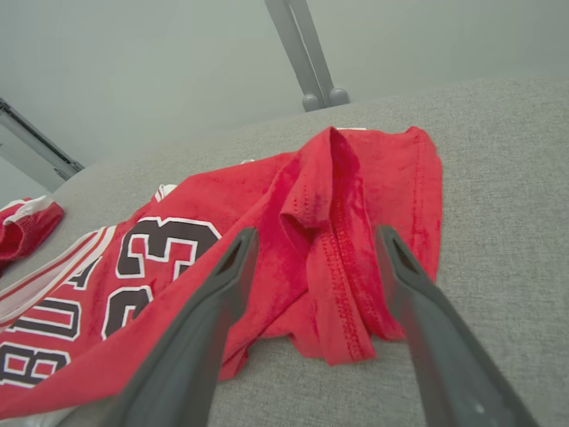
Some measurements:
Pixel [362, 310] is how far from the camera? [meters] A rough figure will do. 0.13 meters
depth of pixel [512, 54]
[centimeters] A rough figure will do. 47 centimeters
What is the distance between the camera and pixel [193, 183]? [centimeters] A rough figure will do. 21 centimeters
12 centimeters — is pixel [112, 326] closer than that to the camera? nope
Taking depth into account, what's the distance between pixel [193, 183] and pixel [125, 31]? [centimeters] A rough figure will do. 66 centimeters
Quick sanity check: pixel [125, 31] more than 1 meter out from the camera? nope
